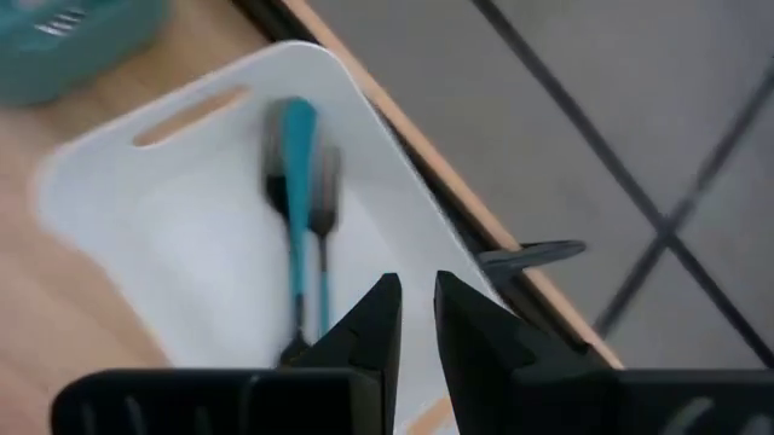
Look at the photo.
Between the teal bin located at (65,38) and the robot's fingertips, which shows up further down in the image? In the image, the robot's fingertips appear further down.
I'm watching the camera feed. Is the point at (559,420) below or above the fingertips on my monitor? In the frame, the point at (559,420) is below the fingertips.
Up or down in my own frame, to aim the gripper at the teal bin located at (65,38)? The gripper should go up.
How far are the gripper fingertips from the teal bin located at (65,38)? Distance is 20.0 cm.
